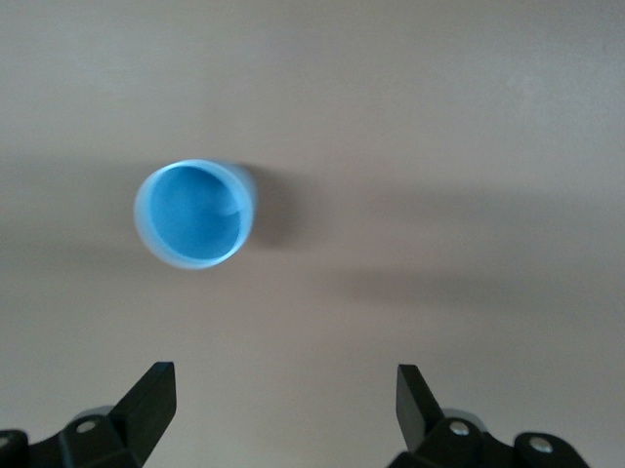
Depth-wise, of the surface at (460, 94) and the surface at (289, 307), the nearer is the surface at (460, 94).
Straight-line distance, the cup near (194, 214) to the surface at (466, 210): 264 mm.
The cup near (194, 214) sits 360 mm from the camera.
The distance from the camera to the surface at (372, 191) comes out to 367 mm.
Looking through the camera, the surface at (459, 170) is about 361 mm away.
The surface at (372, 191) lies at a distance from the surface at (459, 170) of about 85 mm.
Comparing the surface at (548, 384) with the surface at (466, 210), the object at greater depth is the surface at (548, 384).
